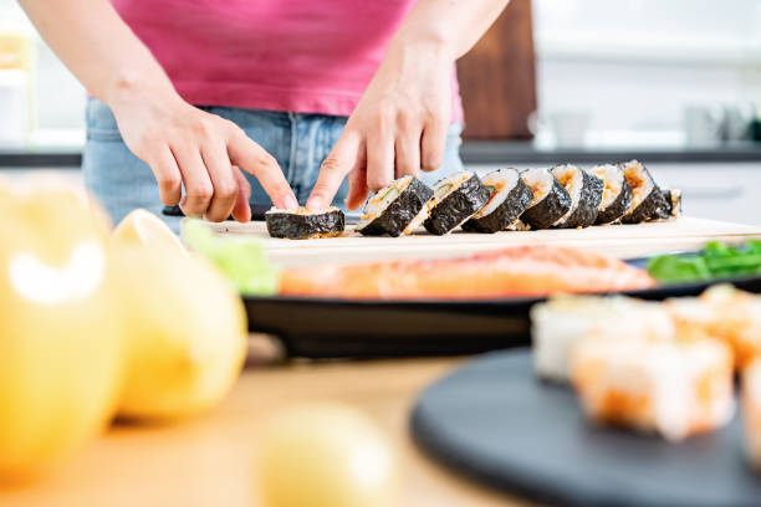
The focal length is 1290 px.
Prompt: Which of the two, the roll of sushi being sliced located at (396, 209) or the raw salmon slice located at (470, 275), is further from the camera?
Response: the roll of sushi being sliced

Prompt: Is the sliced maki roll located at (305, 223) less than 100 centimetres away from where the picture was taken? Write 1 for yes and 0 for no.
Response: 1

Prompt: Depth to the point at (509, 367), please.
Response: around 46.7 centimetres

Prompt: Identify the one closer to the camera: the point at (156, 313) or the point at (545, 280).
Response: the point at (156, 313)

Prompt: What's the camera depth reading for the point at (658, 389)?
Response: around 42.2 centimetres

